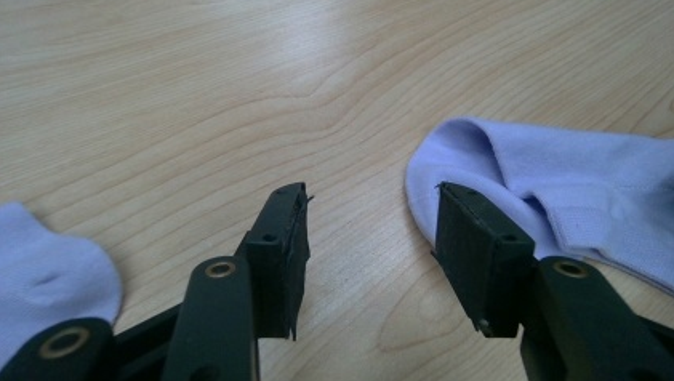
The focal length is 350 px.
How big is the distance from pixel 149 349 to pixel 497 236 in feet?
0.232

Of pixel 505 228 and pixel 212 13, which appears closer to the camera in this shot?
pixel 505 228

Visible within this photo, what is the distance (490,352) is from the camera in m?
0.124

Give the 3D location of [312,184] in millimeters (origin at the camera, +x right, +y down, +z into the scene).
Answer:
(-11, -2, 156)

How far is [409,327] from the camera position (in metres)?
0.127

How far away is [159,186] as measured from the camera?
15.1cm

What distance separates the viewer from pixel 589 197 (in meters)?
0.148

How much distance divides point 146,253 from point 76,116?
0.087m

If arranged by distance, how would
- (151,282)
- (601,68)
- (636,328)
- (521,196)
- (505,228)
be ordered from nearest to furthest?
(636,328)
(505,228)
(151,282)
(521,196)
(601,68)

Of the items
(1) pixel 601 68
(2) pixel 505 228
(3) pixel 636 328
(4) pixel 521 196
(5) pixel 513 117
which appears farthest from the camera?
(1) pixel 601 68

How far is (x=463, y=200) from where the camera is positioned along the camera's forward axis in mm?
88

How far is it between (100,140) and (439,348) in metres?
0.173

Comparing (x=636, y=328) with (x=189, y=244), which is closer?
(x=636, y=328)

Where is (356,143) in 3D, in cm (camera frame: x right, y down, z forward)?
(0.9, -2.3, 17.0)

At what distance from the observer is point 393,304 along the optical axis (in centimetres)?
13.1

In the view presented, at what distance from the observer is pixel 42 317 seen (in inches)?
4.53

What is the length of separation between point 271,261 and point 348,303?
6.6cm

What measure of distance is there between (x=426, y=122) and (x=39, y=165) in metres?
0.182

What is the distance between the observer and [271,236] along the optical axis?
7.5 cm

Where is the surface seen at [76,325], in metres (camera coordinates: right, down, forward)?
(-0.043, 0.022, 0.057)

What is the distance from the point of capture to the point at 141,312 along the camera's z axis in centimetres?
12.4

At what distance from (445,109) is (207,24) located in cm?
15.1

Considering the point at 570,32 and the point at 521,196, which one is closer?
the point at 521,196
